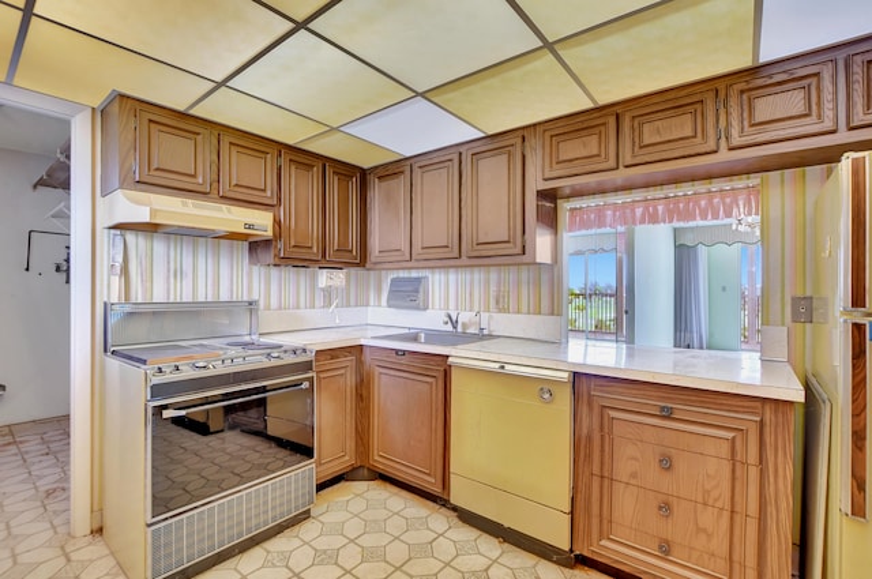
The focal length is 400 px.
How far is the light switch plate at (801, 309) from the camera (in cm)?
189.5
